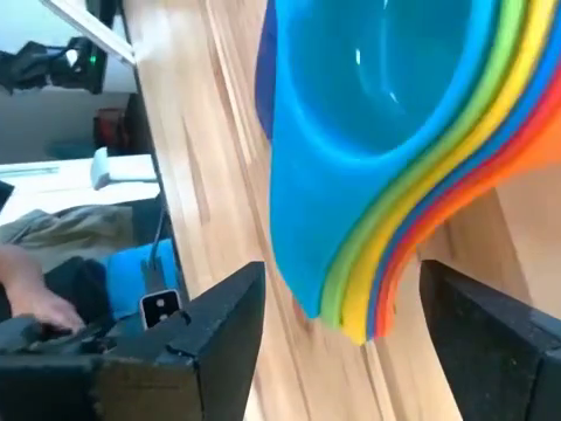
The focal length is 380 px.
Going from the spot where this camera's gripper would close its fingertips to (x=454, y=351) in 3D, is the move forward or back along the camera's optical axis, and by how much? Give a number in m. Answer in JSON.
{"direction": "back", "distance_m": 0.024}

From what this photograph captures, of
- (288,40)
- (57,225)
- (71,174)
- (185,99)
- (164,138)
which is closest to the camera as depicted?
(288,40)

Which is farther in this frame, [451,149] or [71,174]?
[71,174]

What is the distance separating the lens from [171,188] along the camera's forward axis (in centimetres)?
46.3

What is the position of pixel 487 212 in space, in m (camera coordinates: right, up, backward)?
(0.075, -0.001, -0.132)

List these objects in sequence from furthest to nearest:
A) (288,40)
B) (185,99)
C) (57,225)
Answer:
(57,225) → (185,99) → (288,40)

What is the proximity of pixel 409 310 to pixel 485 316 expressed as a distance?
10.5 centimetres

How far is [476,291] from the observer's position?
0.080 meters

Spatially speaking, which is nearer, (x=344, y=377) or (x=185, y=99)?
(x=344, y=377)

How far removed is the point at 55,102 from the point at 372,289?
3897 millimetres

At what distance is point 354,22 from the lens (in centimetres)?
10.5

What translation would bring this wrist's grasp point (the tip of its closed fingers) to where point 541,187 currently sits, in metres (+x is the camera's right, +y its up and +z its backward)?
(0.064, 0.026, -0.007)

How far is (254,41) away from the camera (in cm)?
25.0

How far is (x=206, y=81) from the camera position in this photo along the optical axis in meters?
0.327

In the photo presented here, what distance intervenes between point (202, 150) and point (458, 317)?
12.08 inches

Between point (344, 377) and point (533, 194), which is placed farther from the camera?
point (344, 377)

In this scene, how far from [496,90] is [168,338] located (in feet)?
0.226

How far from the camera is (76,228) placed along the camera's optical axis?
1758 mm

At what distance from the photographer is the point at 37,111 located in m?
3.330

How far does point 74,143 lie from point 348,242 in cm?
404.7

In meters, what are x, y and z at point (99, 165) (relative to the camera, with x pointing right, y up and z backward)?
(-0.835, 0.209, -1.830)

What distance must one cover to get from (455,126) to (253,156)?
216 mm

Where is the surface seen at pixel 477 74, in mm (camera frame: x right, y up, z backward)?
(33, 23, -62)

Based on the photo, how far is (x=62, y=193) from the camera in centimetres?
300.6

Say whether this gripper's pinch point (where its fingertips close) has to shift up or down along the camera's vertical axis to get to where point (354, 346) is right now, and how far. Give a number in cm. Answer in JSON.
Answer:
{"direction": "down", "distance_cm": 5.7}

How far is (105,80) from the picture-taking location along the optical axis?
73.5cm

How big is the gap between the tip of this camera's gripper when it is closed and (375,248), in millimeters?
15
